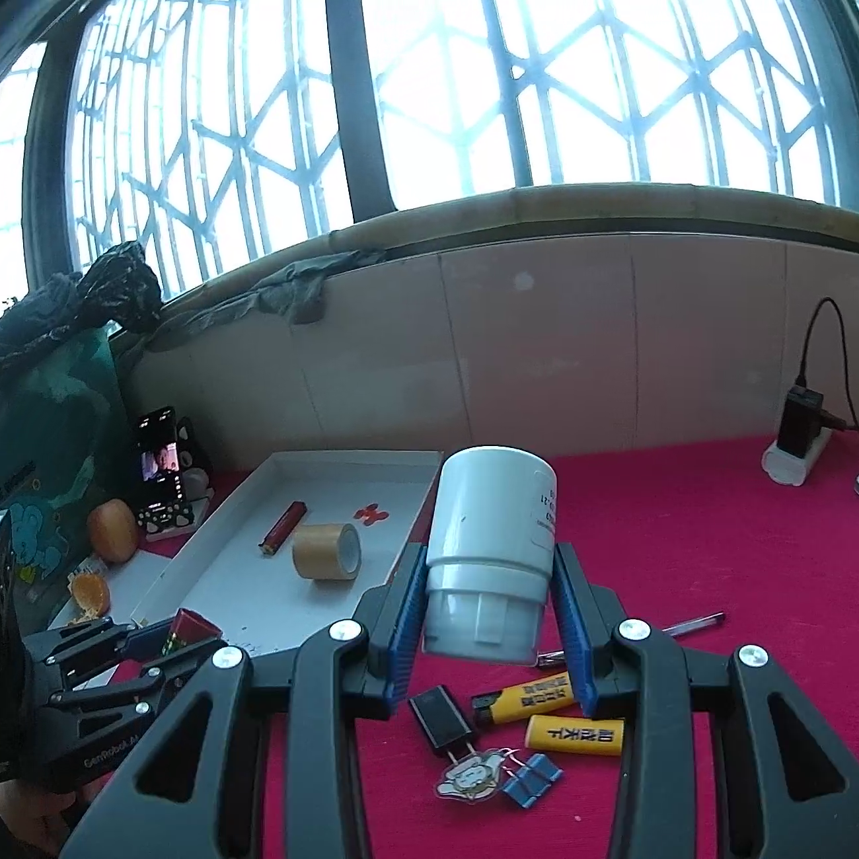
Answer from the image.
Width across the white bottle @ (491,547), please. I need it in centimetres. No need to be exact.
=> 3cm
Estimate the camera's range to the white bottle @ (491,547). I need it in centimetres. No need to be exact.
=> 10cm
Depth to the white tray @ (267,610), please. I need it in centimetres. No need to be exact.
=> 31cm
